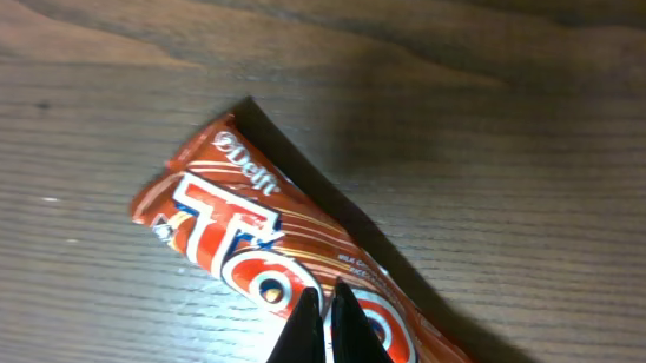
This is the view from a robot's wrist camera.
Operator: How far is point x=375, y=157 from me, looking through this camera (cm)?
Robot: The camera is 13.3 cm from point x=375, y=157.
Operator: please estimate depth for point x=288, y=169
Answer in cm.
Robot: Looks like 13.6 cm.
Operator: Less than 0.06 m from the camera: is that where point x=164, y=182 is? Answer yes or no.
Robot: No.
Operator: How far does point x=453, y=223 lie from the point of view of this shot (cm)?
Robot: Maybe 13.5 cm.
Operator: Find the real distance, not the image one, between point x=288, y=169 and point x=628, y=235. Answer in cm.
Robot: That's roughly 12.0 cm.
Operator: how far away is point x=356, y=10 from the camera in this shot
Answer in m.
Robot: Depth: 0.126 m.
